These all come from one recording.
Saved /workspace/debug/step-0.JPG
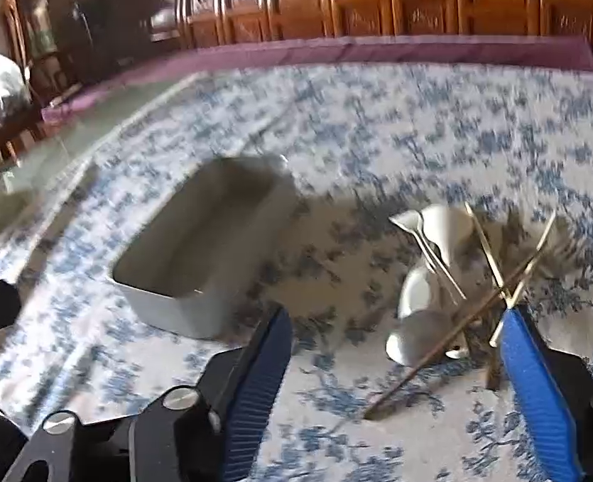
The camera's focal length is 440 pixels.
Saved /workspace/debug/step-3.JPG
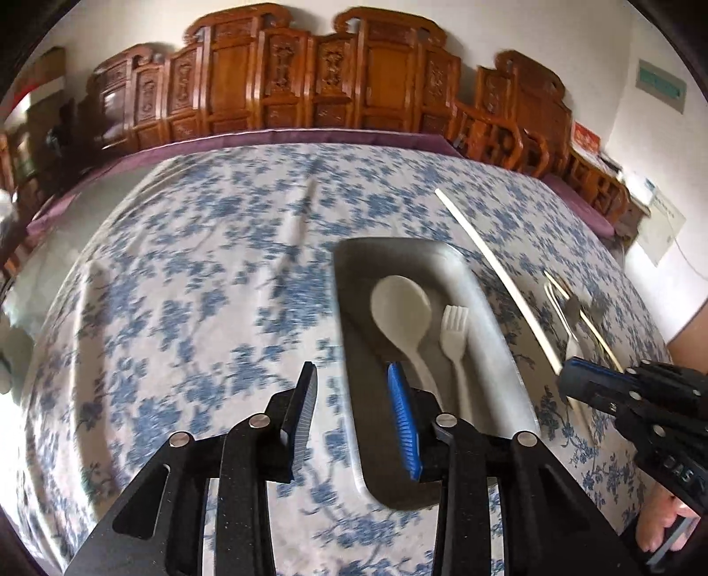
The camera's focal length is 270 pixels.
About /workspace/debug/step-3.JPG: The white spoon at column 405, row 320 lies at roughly 22.6cm from the camera.
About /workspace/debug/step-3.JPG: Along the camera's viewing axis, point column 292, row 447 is 7.2cm out.
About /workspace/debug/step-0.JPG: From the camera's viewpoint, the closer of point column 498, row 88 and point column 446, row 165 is point column 446, row 165.
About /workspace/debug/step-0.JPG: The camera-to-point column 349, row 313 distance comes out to 35.9cm.
